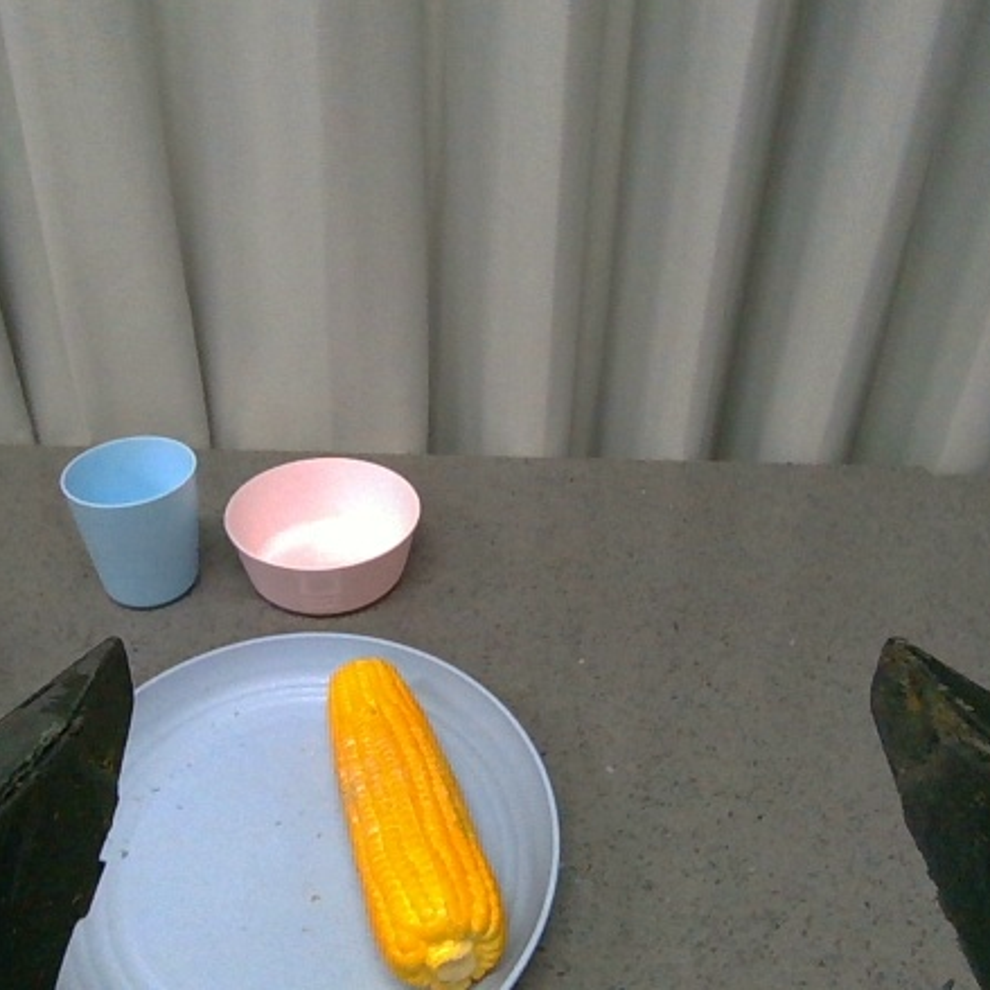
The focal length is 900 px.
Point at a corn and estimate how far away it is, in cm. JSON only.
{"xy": [434, 894], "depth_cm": 32.6}
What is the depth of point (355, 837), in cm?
36.2
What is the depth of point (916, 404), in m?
0.684
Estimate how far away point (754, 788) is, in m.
0.424
